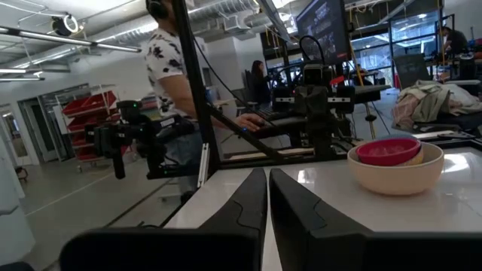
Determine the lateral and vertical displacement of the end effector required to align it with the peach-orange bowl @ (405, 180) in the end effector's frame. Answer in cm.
Go 28.1 cm to the right and 17.0 cm down.
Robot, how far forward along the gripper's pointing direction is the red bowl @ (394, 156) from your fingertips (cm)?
31.8 cm ahead.
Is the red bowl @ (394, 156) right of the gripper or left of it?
Right, judging by the image.
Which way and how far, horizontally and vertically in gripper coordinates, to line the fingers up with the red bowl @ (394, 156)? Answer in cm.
To line the gripper up with the red bowl @ (394, 156) in its own frame, it should move 27.3 cm to the right and 14.0 cm down.
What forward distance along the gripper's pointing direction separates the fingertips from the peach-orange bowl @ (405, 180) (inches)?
11.2 in from the fingertips.
